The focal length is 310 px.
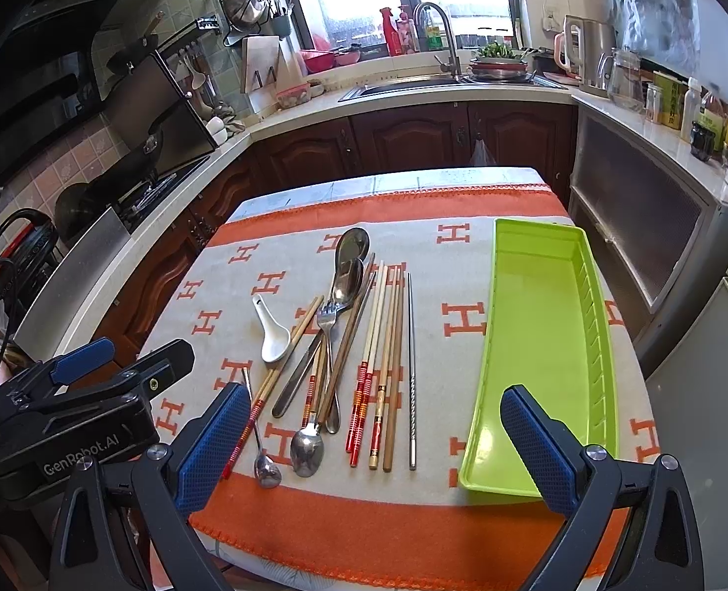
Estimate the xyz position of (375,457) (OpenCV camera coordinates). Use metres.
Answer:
(0.009, 0.135, 0.226)

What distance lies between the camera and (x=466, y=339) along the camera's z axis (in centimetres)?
28.9

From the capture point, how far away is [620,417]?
18.4 centimetres

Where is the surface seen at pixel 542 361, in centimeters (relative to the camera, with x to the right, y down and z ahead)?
(16.9, 6.2, 24.7)

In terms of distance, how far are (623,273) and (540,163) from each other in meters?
0.489

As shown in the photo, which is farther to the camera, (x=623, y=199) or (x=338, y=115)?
(x=338, y=115)

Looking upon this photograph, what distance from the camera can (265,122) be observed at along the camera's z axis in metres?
0.969

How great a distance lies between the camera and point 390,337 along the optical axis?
312 millimetres

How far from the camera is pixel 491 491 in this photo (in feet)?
0.494

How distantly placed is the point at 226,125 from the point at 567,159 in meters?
1.262

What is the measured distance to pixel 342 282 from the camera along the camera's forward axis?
36.4 centimetres

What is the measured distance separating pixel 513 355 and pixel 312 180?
3.112ft

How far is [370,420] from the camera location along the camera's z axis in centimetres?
25.6

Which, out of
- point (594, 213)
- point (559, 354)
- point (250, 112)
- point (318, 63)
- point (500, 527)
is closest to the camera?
point (500, 527)

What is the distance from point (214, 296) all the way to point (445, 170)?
1.604ft

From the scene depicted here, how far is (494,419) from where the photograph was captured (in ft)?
0.735

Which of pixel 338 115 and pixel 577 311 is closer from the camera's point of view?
pixel 577 311

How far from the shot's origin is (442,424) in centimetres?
23.7

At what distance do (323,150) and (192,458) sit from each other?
102.5cm

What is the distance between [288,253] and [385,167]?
642 millimetres

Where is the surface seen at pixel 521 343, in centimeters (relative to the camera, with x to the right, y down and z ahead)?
(15.5, 4.7, 26.6)

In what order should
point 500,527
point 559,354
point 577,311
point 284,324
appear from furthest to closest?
point 284,324 → point 577,311 → point 559,354 → point 500,527

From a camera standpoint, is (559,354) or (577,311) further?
(577,311)
